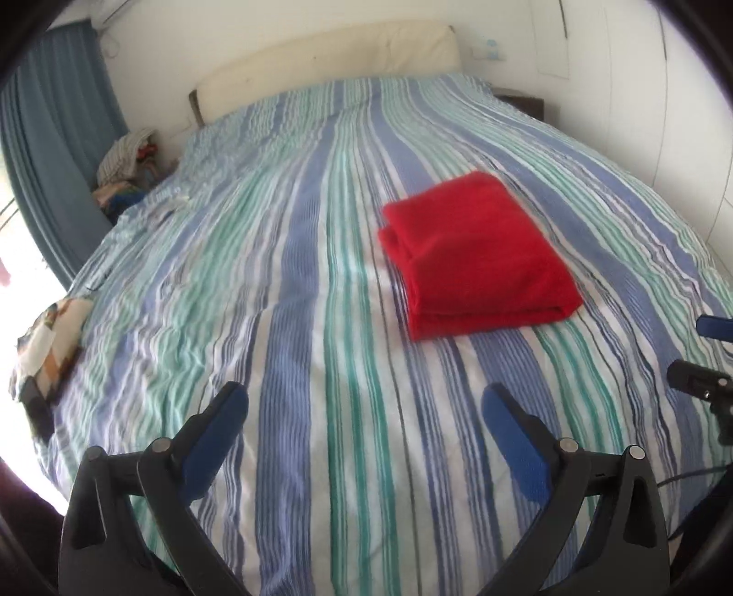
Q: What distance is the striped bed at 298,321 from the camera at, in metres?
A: About 0.297 metres from the camera.
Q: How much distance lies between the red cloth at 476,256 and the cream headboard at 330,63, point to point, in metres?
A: About 1.574 metres.
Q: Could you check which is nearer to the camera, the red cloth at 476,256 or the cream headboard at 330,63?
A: The closer one is the red cloth.
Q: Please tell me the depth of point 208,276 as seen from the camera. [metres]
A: Maybe 0.394 metres.
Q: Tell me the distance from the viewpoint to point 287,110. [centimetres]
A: That's 115.8 centimetres.
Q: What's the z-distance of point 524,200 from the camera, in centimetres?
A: I'd say 36.5 centimetres.
